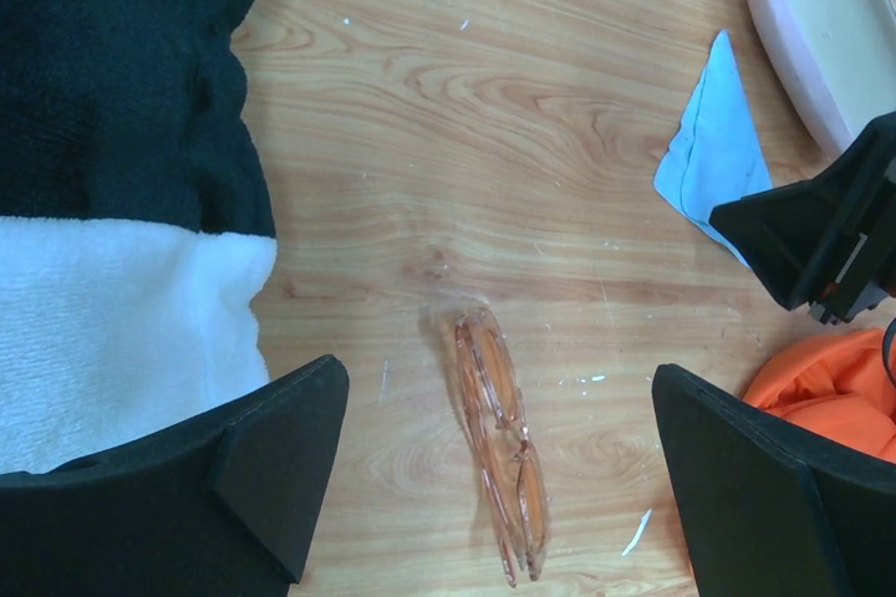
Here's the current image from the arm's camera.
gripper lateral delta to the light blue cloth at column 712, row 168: 6 inches right
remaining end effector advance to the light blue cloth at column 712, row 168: 9 inches
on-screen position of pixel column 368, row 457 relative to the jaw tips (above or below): below
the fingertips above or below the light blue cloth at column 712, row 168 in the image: below
